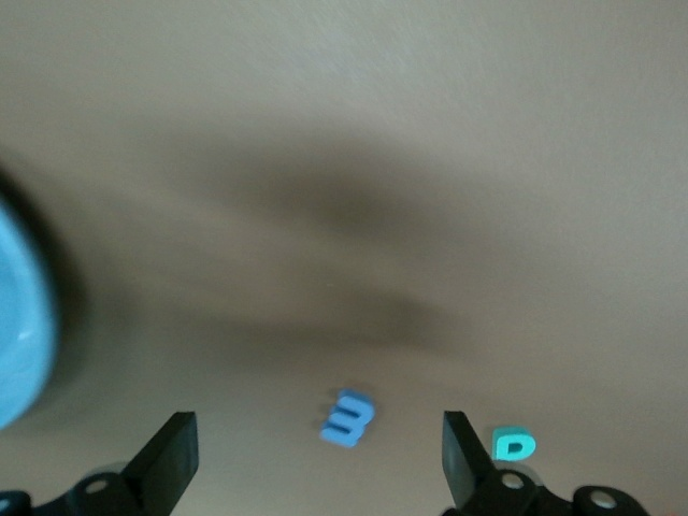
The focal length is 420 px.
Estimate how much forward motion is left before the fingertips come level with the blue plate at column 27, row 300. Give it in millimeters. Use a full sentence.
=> Measured along the approach axis, the fingertips are short of the blue plate at column 27, row 300 by 56 millimeters.
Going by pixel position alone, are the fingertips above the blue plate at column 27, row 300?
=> No.
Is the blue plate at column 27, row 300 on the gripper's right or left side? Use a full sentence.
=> The blue plate at column 27, row 300 is positioned to the gripper's left.
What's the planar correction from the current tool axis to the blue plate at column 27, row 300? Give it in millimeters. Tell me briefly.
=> It's 158 millimeters left and 38 millimeters up.
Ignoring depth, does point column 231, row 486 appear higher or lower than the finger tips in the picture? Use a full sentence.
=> Point column 231, row 486 is lower in the picture.
